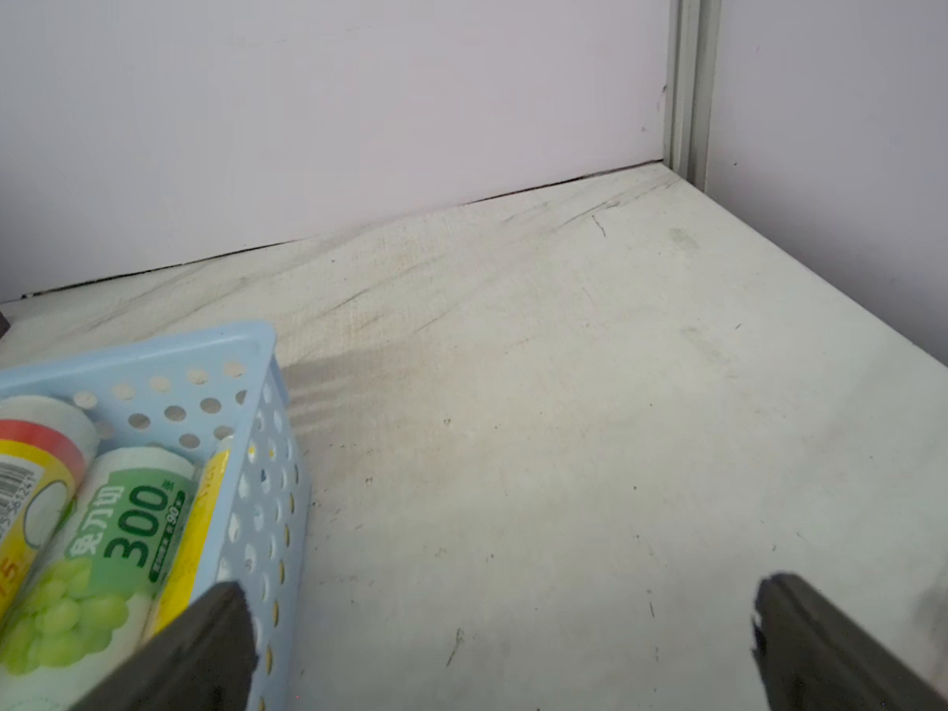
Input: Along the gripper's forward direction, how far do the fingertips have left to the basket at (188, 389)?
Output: Estimated 0.123 m.
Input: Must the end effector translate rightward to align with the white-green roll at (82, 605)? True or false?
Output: False
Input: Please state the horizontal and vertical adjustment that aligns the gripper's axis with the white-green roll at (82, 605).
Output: Move 0.136 m left and 0.069 m down.
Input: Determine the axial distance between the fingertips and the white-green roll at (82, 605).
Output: 0.049 m forward.
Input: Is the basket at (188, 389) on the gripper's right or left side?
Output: Left, as far as I can tell.
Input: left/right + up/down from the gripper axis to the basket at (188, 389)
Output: It's 0.135 m left and 0.042 m down in the gripper's frame.
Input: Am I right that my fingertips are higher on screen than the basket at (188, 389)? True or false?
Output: False.
